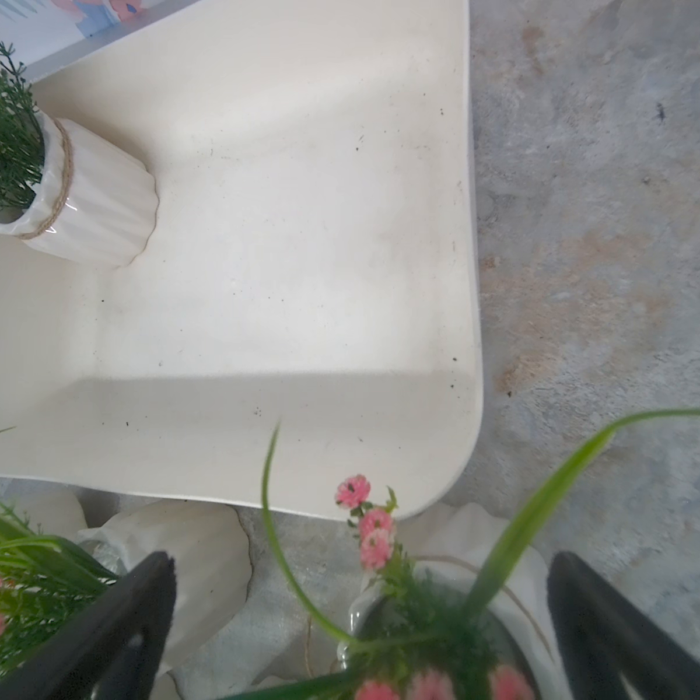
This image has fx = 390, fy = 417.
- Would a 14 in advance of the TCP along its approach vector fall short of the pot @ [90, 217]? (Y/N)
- N
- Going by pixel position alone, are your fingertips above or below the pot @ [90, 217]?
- below
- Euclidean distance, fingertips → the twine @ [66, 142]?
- approx. 12.1 in
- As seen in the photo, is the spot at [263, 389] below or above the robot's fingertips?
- above
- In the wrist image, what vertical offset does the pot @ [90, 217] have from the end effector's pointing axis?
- 1.7 in up
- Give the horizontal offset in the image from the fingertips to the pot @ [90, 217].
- 7.8 in left
